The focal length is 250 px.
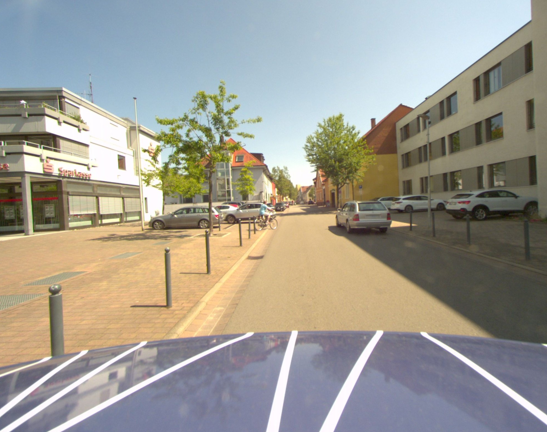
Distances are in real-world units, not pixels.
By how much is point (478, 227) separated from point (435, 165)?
14856mm

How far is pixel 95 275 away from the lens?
6.73 metres

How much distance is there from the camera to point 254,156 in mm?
40407

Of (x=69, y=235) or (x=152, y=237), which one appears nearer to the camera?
(x=152, y=237)

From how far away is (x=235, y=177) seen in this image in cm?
3966

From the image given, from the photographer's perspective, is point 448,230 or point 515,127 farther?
point 515,127

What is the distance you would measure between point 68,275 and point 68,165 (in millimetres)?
14231

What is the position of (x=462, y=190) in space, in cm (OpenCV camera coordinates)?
(1582, -210, 1952)

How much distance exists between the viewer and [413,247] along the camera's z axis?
784 cm

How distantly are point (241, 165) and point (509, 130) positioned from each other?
104 ft

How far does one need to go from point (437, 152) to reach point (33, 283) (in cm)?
2758

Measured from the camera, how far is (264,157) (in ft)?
150

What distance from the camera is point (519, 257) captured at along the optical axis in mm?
5676

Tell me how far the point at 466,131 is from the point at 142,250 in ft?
76.2

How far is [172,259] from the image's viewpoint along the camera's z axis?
8.30 m

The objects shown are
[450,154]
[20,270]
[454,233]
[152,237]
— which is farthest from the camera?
[450,154]

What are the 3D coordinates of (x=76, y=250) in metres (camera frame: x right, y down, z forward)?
(-7.66, 1.33, 10.73)

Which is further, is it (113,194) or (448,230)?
(113,194)

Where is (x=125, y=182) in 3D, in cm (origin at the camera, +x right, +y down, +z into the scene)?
(-1292, -300, 2349)

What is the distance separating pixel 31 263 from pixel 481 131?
84.5 ft

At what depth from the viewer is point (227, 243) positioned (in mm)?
10875

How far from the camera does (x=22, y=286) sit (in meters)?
6.10

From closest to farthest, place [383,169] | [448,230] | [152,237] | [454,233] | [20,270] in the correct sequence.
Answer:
[20,270], [454,233], [448,230], [152,237], [383,169]
